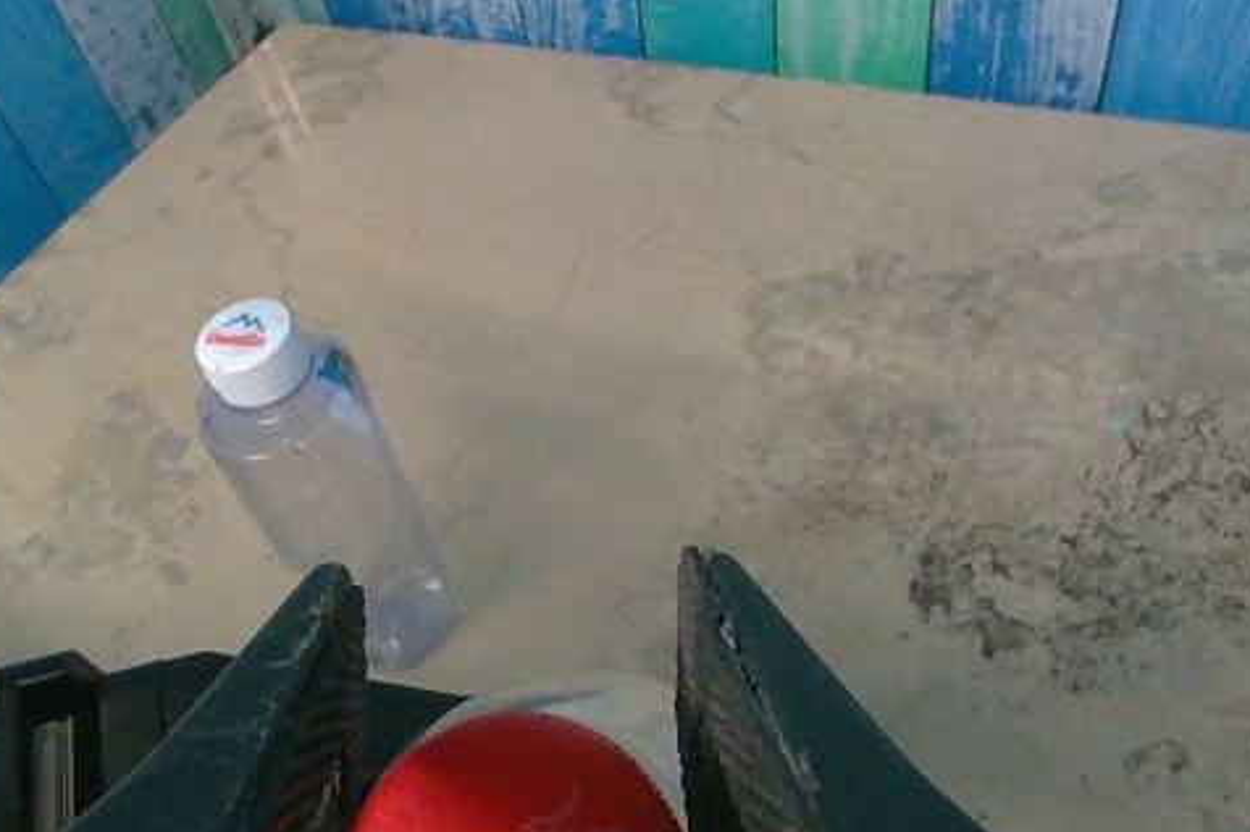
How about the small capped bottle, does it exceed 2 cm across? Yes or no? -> Yes
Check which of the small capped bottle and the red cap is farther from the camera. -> small capped bottle
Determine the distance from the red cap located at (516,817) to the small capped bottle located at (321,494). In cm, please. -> 27.5
